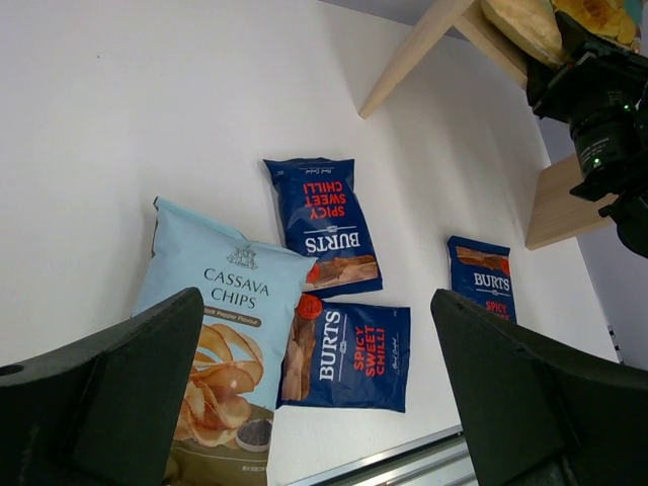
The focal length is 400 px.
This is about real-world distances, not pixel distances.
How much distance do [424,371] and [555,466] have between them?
19.29 inches

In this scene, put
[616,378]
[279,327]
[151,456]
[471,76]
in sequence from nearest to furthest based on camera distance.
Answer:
[616,378] < [151,456] < [279,327] < [471,76]

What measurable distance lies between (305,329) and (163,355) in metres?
0.347

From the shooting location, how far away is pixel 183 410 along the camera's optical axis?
0.336 metres

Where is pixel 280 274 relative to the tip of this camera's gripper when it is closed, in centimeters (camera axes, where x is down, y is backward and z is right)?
(1.0, -26.3, -4.4)

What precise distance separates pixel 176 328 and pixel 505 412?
0.309 feet

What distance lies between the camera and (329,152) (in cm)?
57.8

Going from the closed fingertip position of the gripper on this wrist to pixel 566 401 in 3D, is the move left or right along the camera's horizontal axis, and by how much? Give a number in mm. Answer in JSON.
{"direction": "right", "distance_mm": 45}

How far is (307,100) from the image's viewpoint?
589 mm

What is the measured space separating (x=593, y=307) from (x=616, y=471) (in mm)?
834

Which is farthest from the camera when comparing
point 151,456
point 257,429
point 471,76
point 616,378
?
point 471,76

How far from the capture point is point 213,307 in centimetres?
36.6

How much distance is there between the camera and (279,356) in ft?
1.286

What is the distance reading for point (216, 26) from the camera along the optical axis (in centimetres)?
55.7

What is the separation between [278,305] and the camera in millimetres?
396

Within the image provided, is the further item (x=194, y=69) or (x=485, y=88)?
(x=485, y=88)

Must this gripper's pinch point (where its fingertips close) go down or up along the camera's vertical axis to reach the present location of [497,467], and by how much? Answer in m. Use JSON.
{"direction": "down", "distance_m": 0.035}

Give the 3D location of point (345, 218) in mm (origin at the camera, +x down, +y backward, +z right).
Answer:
(-37, -519, 27)

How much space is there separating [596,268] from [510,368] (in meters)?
0.886

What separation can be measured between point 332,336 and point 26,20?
502mm

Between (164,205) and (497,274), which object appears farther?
(497,274)

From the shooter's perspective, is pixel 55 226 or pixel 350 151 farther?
pixel 350 151

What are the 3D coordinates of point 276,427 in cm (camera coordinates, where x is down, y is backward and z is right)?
(20.0, -43.3, -5.4)

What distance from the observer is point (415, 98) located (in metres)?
0.700

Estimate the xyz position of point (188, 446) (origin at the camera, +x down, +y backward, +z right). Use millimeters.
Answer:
(167, -328, -115)

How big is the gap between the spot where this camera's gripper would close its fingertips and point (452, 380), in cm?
5.4

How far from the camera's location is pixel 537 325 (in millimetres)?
664
